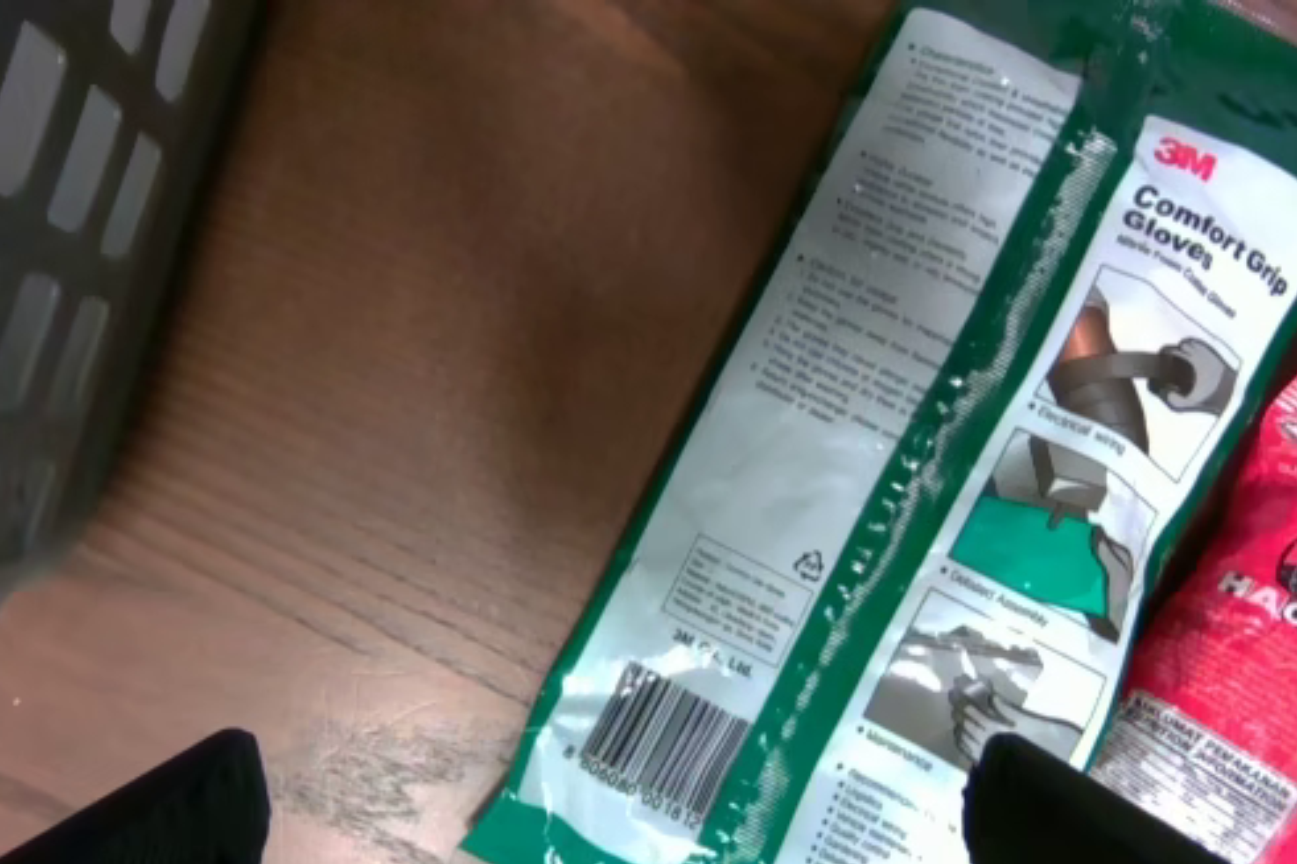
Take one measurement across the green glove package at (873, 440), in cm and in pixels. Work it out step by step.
Real size ~ 12.6 cm
Edge pixels: (719, 361), (1149, 581)
Apparent size = sqrt((1149 - 719)**2 + (581 - 361)**2) = 483 px
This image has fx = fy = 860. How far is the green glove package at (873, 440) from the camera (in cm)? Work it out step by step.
Depth = focal length * real size / apparent size = 860 * 12.6 / 483 = 22.4 cm
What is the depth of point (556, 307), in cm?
23.4
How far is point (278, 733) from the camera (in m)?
0.23
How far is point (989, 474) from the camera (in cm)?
22.0
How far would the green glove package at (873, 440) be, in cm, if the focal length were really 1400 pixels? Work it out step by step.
Depth = focal length * real size / apparent size = 1400 * 12.6 / 483 = 36.5 cm
